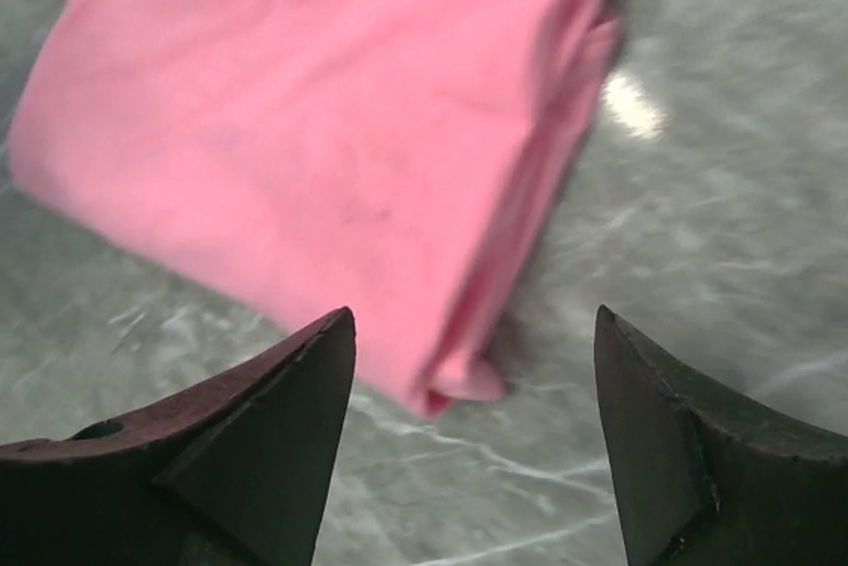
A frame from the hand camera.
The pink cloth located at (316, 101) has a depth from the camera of 23.4 cm.
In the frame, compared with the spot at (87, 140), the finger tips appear lower.
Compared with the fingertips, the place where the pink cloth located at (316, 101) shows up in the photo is higher.
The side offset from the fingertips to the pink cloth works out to 6.5 cm to the left.
